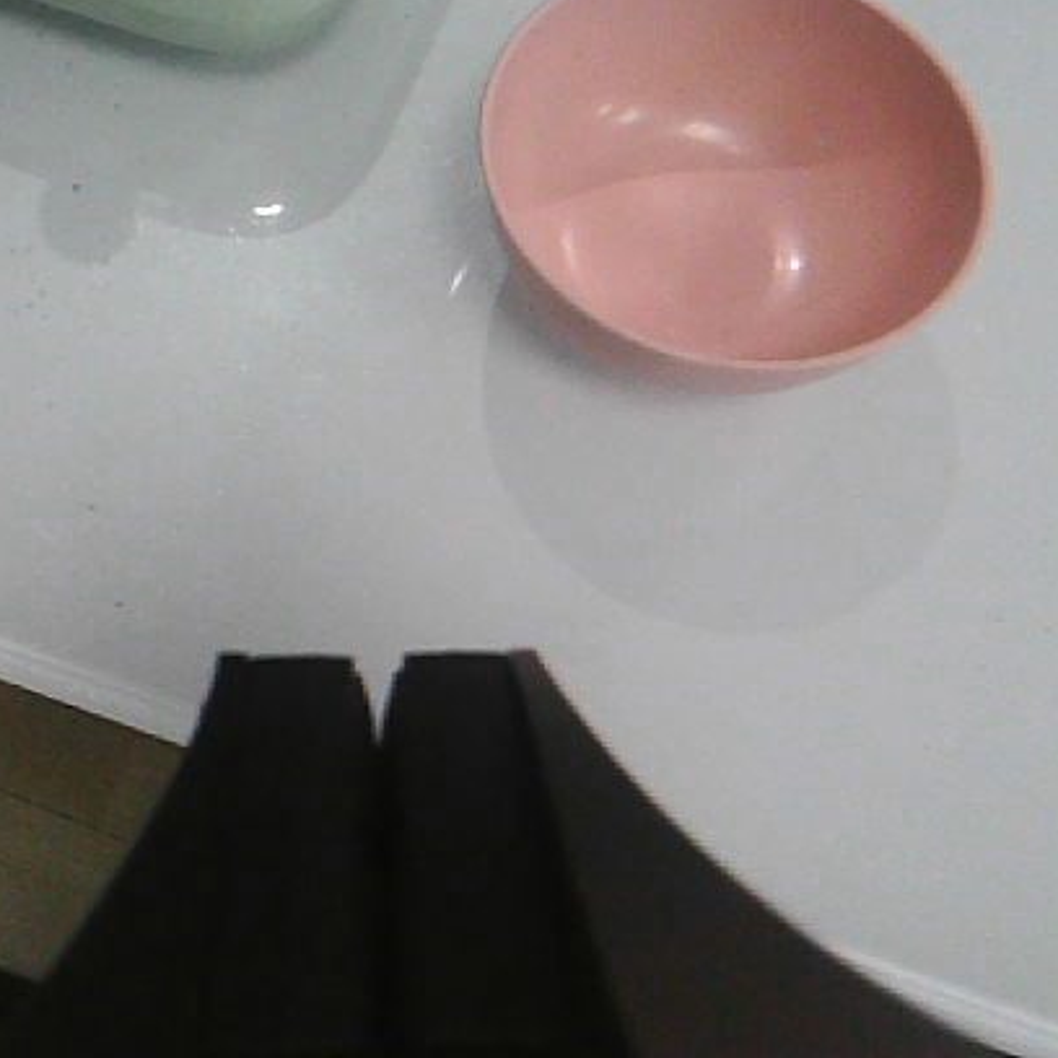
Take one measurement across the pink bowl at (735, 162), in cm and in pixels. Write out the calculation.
True size ≈ 13.3 cm
Opposite edges: (499, 60), (965, 267)
Apparent size = √((965 - 499)² + (267 - 60)²) = 510 px
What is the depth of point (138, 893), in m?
0.080
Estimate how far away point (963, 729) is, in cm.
33.8
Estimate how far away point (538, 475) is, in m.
0.365
